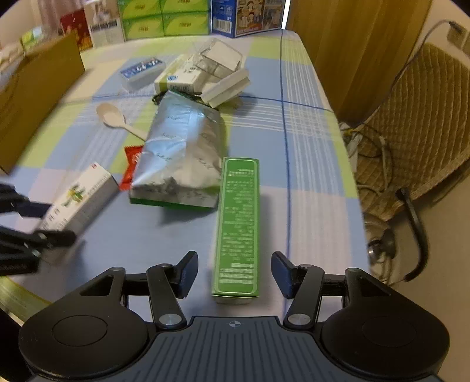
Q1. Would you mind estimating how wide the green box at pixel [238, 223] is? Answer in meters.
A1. about 0.028 meters

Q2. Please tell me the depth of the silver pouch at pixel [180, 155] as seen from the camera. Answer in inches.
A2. about 7.7 inches

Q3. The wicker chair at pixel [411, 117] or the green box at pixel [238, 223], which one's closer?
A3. the green box

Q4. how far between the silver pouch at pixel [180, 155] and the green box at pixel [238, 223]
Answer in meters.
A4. about 0.091 meters

